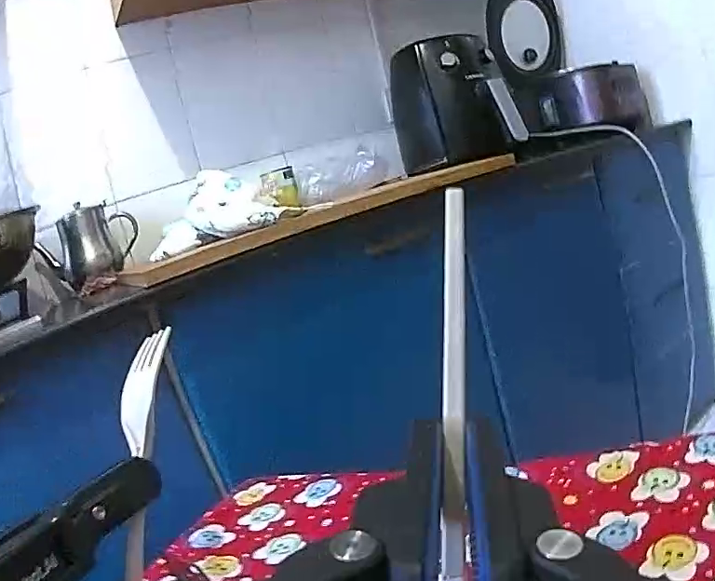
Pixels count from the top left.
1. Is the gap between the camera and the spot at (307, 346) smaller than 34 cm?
no
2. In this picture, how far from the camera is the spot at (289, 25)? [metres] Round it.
The camera is 1.26 m from the spot at (289, 25).
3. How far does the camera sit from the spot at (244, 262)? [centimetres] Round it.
It's roughly 71 cm from the lens.
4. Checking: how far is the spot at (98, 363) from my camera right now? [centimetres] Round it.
62 cm, roughly.
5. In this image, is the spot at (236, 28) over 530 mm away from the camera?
yes
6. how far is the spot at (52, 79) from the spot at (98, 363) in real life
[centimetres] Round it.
Straight line: 73 cm.
